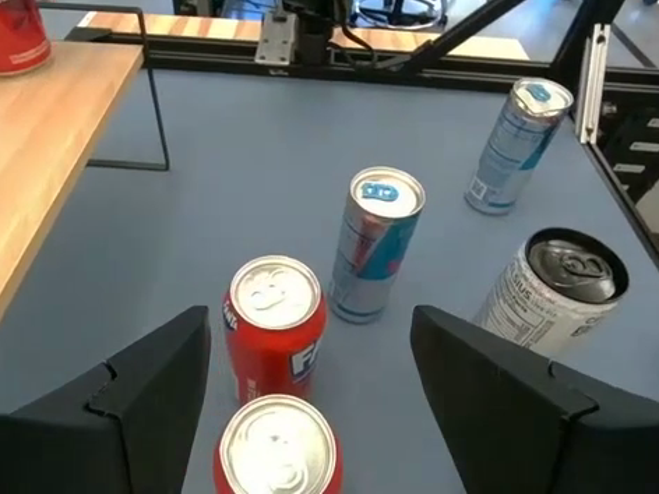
Operator: Say whether the arm needs to shift left or right to align with the blue can at <539, 101>.
a: right
b: left
Robot: a: right
Operator: The silver can at <561, 285> is on the left or the right of the end effector?
a: left
b: right
Robot: b: right
Operator: How do I reposition the tool tip sideways and up or down so it's aimed at the silver lid at <279, 445>?
a: left 0.006 m, down 0.098 m
b: left 0.006 m, up 0.098 m
Robot: a: left 0.006 m, down 0.098 m
